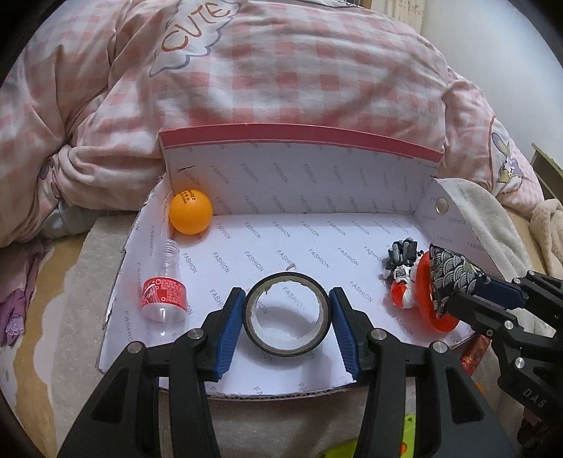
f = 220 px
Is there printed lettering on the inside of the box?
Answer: Yes, there is.
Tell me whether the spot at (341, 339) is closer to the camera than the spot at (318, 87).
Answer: Yes.
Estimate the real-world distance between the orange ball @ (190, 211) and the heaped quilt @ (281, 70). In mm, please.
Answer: 141
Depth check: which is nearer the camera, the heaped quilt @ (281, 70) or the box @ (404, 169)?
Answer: heaped quilt
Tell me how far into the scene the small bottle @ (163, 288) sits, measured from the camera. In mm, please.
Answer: 112
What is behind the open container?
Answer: Pink and white checked bedding is bunched up behind it.
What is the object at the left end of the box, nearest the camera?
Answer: It is a small clear plastic bottle with a red label.
